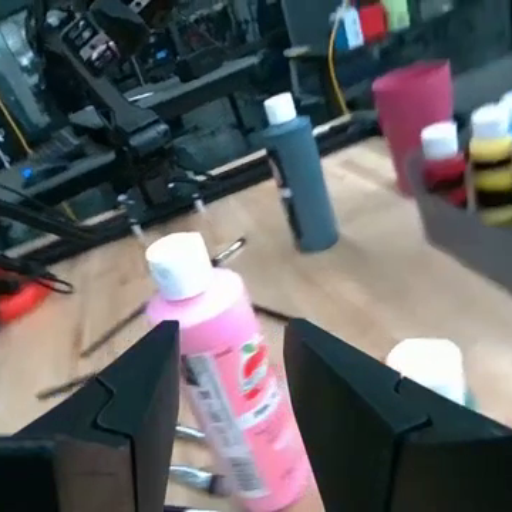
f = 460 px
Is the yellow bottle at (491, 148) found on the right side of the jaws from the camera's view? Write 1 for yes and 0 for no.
1
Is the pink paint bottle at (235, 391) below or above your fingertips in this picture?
below
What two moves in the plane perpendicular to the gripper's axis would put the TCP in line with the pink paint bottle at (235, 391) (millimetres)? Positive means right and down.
[8, 78]
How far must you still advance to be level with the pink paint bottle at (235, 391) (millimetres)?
83
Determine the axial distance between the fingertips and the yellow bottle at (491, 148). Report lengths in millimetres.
307
